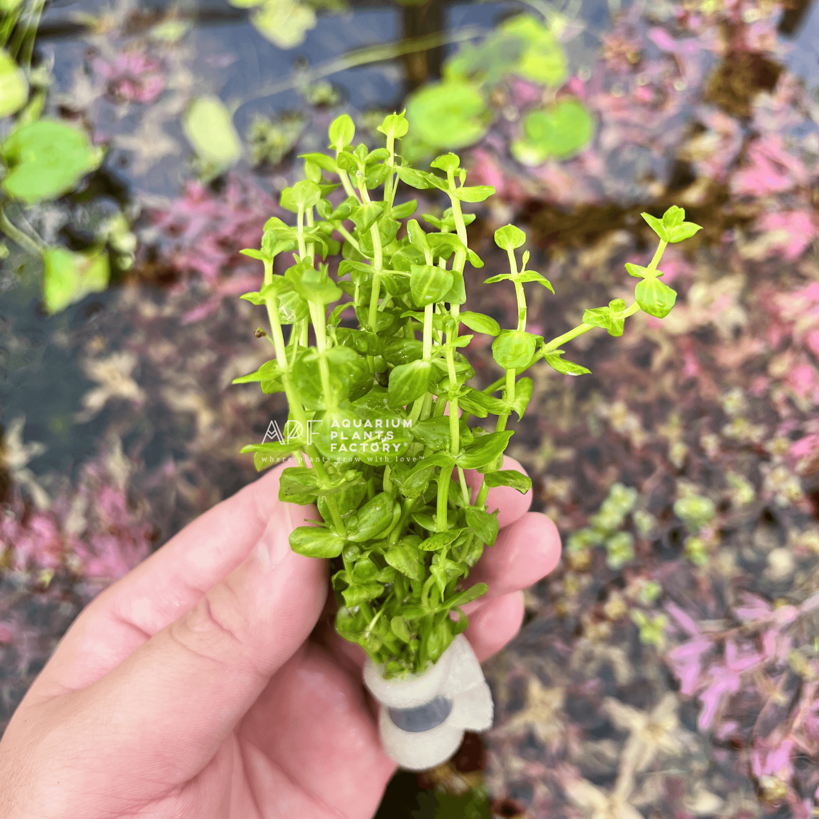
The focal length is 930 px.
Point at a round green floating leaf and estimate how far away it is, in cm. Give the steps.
Location: (553, 132)
Edge pixels: (512, 154), (589, 113)
Size in pixels = √((589 − 512)² + (154 − 113)²) = 87 px
Actual size ≈ 3.5 cm
Depth = focal length × actual size ÷ size in pixels = 930 × 3.5 ÷ 87 = 37.4 cm
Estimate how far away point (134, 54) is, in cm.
39.0
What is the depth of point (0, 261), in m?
0.371
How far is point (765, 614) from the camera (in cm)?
33.3
